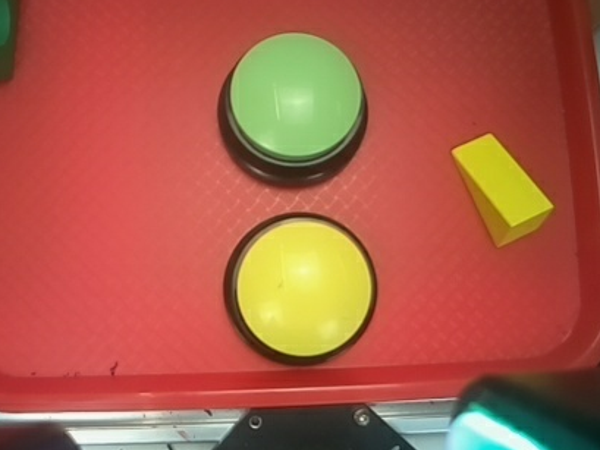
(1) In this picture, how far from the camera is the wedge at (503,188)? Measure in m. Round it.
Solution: 0.28m
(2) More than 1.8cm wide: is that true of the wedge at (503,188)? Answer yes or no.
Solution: yes
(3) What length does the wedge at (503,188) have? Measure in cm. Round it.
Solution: 7cm
